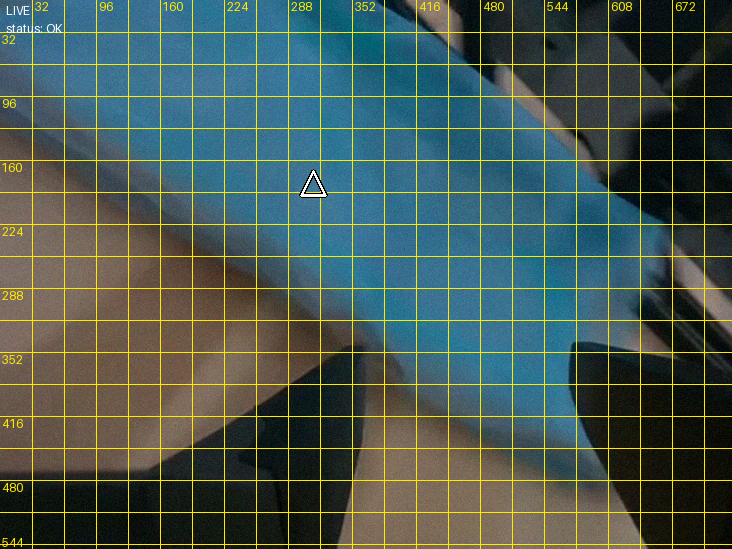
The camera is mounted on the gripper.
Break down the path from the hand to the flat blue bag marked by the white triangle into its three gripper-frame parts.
Approximately 2.7 inches left, 0.4 inches up and 6.7 inches forward.
